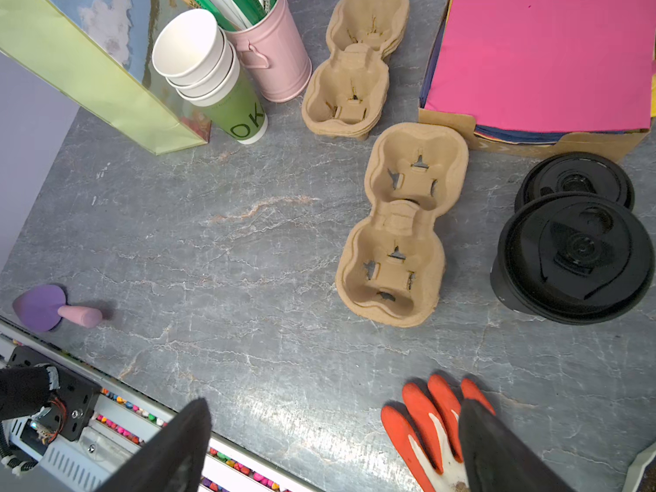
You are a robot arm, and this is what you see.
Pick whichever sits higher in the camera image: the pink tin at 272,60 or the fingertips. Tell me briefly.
In the camera image, the pink tin at 272,60 appears higher than the fingertips.

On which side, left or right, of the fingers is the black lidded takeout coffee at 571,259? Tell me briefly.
That's right.

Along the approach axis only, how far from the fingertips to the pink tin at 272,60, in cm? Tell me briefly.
Close to 40.0 centimeters.

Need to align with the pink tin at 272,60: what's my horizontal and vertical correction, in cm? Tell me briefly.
Translate 7.7 centimeters to the left and 12.2 centimeters up.

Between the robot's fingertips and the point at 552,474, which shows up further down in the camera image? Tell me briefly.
In the camera image, the point at 552,474 appears further down.

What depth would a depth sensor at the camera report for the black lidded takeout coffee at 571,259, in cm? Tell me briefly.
The camera is 19.4 centimeters from the black lidded takeout coffee at 571,259.

